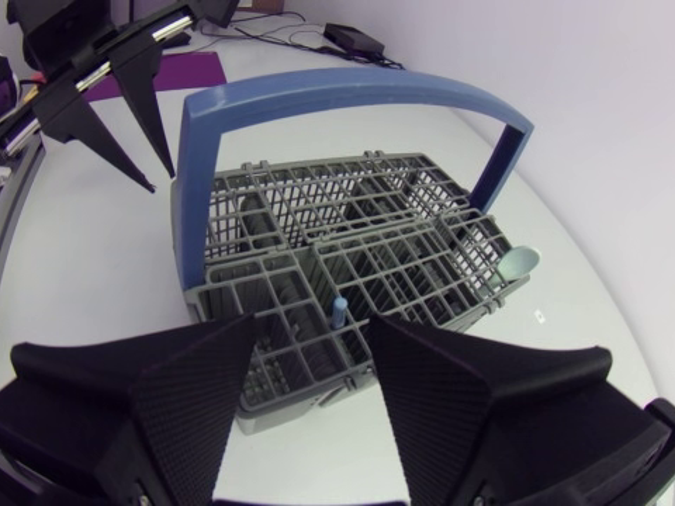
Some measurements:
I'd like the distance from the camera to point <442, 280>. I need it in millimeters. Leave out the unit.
189

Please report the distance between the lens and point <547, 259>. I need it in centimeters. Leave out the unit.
44.1

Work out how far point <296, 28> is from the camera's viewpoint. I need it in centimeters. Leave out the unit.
99.0

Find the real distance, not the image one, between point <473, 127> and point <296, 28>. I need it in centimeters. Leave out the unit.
78.0

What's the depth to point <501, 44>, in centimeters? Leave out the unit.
55.6

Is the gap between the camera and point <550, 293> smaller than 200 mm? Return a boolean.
False

